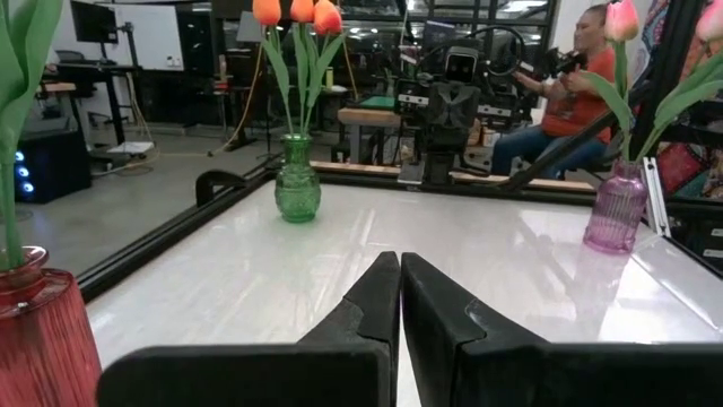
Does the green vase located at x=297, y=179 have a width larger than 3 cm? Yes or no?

yes

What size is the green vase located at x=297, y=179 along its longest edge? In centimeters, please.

Best guess, 13.6 cm.

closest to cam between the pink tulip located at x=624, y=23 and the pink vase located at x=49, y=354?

The pink vase sits closer.

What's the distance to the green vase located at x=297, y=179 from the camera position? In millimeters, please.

568 mm.

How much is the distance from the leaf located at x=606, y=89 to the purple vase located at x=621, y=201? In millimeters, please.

157 mm

